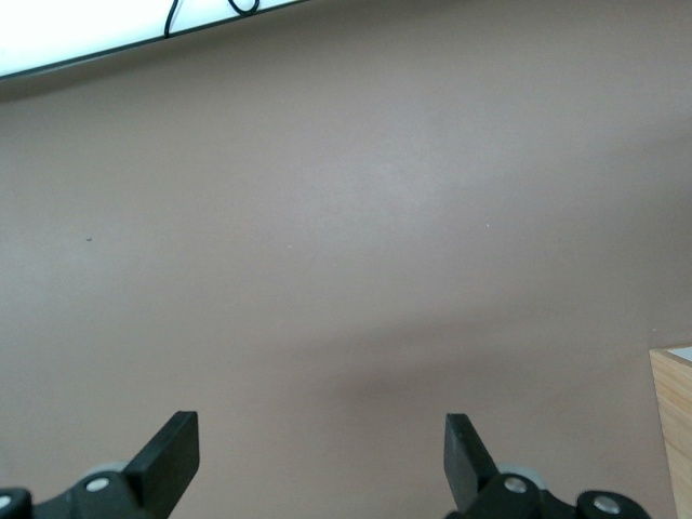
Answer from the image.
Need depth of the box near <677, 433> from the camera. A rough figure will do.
520 millimetres
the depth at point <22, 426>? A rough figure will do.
647 millimetres
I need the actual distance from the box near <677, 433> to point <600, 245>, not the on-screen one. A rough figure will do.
250 millimetres
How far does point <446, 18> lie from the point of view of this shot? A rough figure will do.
544 millimetres
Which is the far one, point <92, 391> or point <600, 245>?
point <92, 391>
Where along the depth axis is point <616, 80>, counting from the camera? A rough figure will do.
528 millimetres
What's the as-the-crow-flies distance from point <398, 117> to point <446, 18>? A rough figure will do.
139 millimetres
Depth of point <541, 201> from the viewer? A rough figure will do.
549 millimetres
